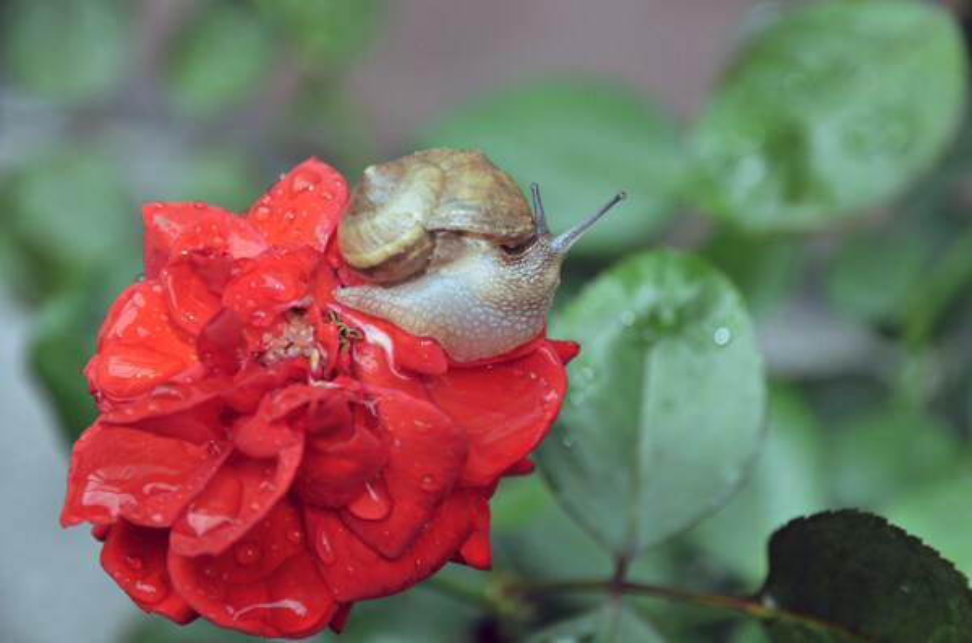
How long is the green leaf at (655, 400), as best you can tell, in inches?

1.7

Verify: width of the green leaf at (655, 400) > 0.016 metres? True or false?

true

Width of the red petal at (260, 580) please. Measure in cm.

1.7

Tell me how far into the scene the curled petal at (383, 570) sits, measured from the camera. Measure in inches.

6.2

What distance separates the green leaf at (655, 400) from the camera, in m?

0.202

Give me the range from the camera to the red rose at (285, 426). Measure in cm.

15.4

